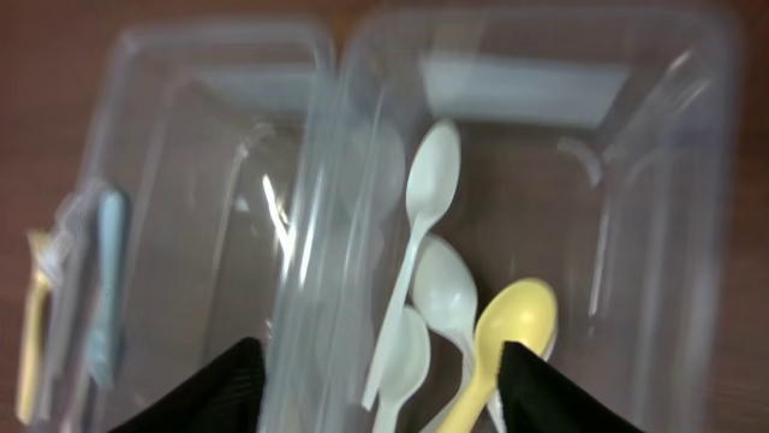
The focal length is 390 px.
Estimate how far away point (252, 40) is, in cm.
29.6
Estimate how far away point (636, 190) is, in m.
0.207
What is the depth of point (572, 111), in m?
0.206
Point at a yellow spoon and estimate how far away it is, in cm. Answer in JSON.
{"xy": [519, 318], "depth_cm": 18.9}
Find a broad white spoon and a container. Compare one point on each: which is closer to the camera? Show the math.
Broad white spoon: at (406, 367), depth ≈ 22.2 cm
Container: at (255, 148), depth ≈ 28.5 cm
Depths: 22.2 < 28.5
Answer: broad white spoon
